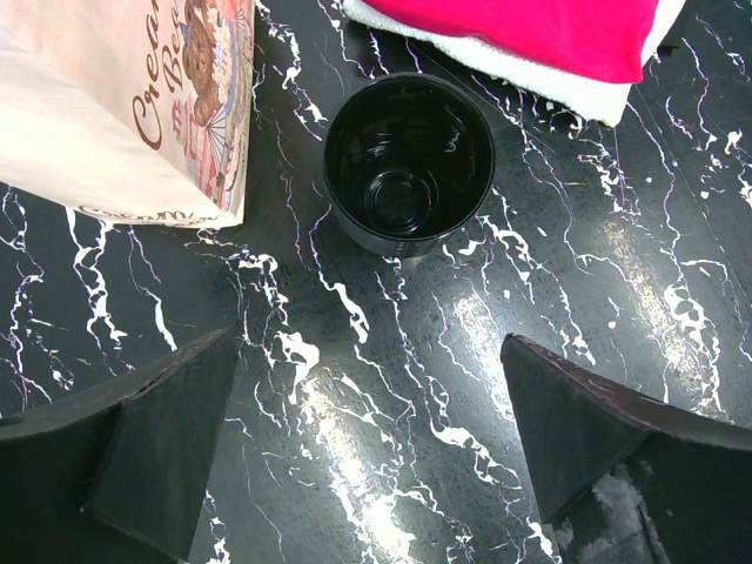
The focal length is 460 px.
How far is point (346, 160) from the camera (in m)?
0.273
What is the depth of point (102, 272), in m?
0.371
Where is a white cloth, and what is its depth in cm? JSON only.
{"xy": [599, 100], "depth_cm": 35.6}
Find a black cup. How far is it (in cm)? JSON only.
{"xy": [408, 147], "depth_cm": 29.9}
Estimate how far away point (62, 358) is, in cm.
36.6
